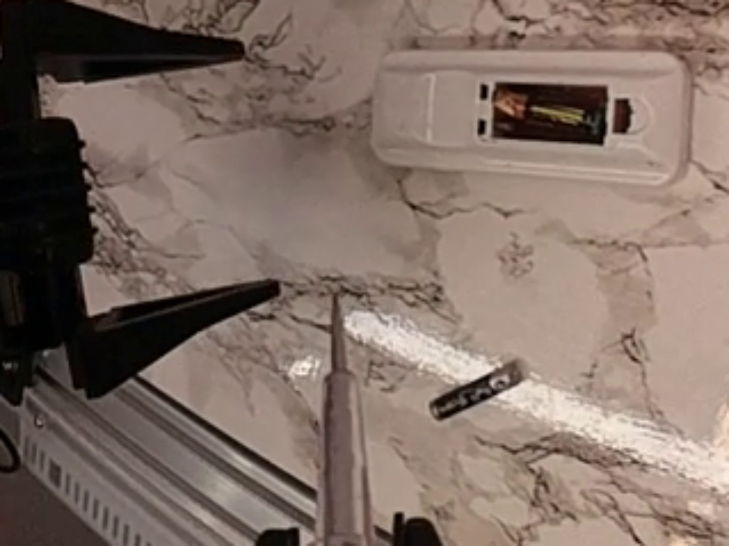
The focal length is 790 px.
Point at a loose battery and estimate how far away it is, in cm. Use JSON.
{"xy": [476, 391], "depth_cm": 30.8}
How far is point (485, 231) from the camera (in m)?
0.318
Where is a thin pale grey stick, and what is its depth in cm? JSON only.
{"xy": [341, 451], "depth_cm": 10.8}
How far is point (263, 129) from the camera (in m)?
0.394
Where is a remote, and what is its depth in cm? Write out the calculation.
Position in the image: (531, 110)
Opposite edges: (531, 53), (531, 174)
Apparent size = 174 − 53 = 121 px
Physical size ≈ 4.6 cm
Distance = focal length × physical size / apparent size = 790 × 4.6 / 121 = 30.0 cm
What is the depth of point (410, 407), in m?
0.337
